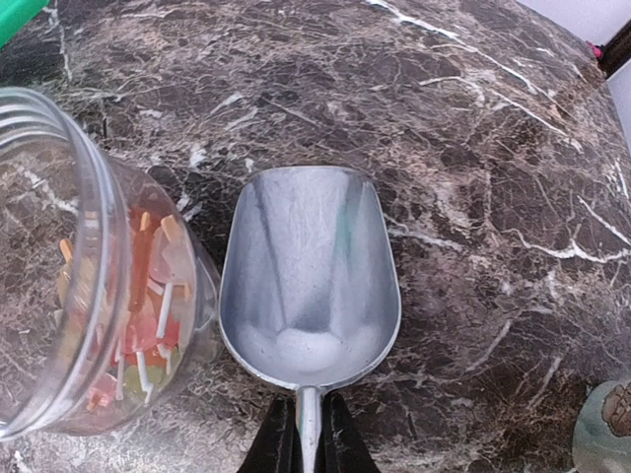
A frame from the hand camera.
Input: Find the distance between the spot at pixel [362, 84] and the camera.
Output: 20.8 cm.
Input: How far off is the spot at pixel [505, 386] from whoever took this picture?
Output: 16.1 cm.
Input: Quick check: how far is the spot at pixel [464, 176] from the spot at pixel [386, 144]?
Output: 5.5 cm.
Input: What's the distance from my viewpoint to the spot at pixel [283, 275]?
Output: 13.4 cm.
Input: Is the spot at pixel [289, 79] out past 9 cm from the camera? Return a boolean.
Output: True
